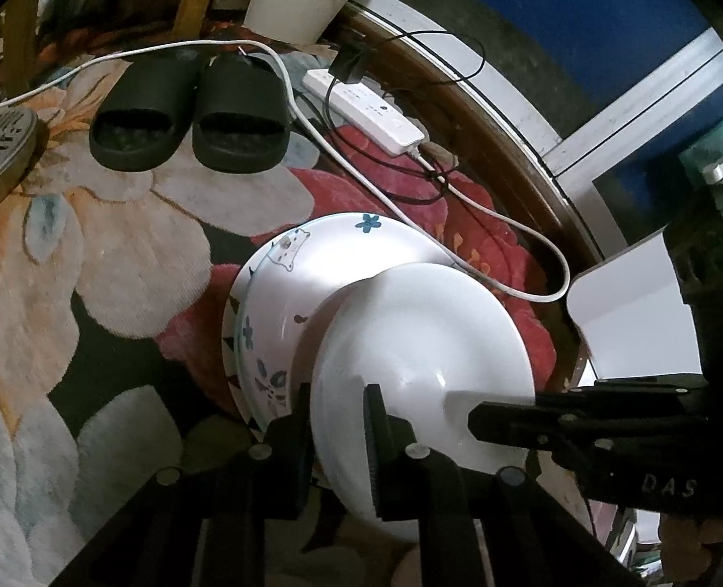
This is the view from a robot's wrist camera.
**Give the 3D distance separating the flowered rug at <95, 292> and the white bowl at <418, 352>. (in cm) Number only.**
21.4

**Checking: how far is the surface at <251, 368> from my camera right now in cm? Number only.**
15.3

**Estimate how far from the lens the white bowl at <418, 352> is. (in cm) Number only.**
15.0

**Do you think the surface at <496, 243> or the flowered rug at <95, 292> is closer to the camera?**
flowered rug at <95, 292>

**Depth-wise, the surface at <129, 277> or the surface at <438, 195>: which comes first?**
surface at <129, 277>

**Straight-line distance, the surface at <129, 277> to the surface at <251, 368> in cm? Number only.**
12.0

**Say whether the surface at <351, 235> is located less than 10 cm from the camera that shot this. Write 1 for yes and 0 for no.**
0

